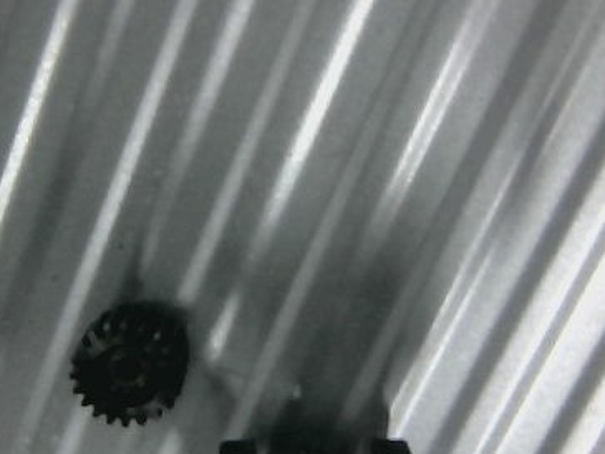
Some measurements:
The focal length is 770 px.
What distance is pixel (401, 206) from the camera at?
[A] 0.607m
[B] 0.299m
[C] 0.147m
[C] 0.147m
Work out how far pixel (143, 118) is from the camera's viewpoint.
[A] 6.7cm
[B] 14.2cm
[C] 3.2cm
[B] 14.2cm
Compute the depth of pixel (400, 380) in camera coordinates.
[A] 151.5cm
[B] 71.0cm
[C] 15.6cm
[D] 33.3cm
[C] 15.6cm
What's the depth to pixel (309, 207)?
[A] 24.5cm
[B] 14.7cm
[B] 14.7cm
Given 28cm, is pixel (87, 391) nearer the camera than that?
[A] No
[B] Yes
[B] Yes
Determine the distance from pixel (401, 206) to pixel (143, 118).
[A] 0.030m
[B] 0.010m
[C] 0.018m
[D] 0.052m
[D] 0.052m
